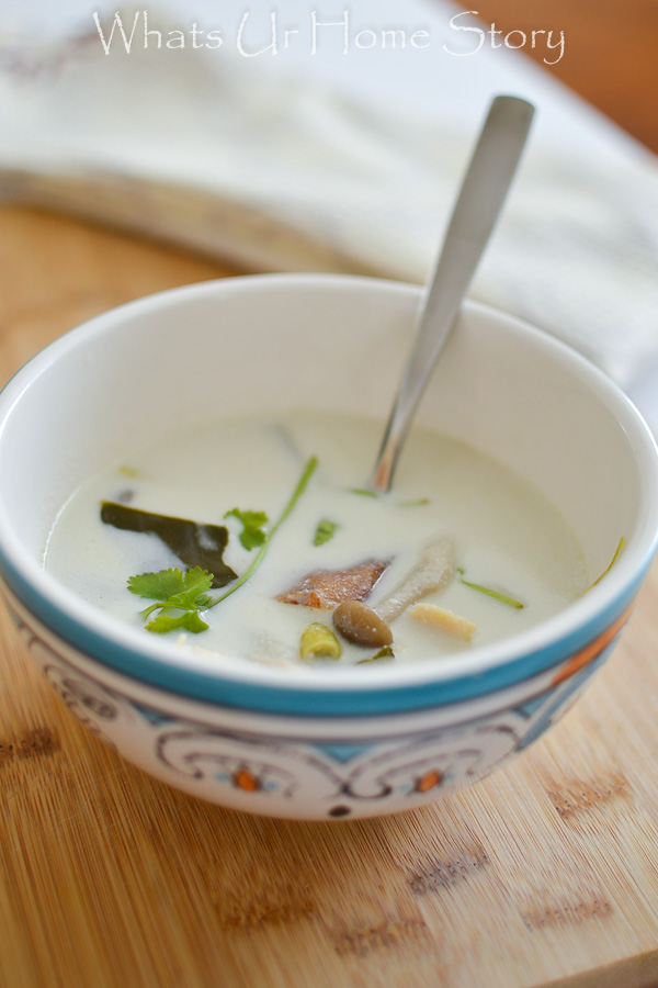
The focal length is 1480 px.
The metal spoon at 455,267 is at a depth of fifteen inches.
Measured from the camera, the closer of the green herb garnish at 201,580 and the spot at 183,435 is the green herb garnish at 201,580.
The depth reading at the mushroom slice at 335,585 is thirteen inches.
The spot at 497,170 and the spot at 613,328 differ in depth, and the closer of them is the spot at 497,170.
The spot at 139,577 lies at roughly thirteen inches from the camera.
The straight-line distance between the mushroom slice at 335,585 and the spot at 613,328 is six inches.
